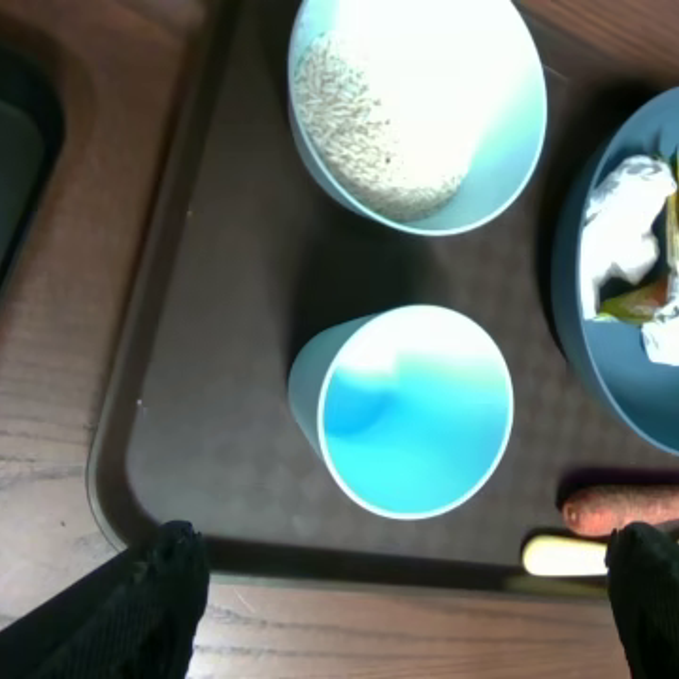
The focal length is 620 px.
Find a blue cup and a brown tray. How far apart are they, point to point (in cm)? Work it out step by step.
Blue cup: pixel (397, 385), depth ≈ 29.6 cm
Brown tray: pixel (268, 266), depth ≈ 27.6 cm
Difference in the image plane ≈ 8.0 cm
Depth difference = 29.6 - 27.6 = 2.0 cm
Straight-line distance = √(difference in the image plane² + depth difference²) = √(8.0² + 2.0²) = 8.2 cm
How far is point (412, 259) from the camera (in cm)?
30.6
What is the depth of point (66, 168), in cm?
24.2
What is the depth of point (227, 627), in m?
0.278
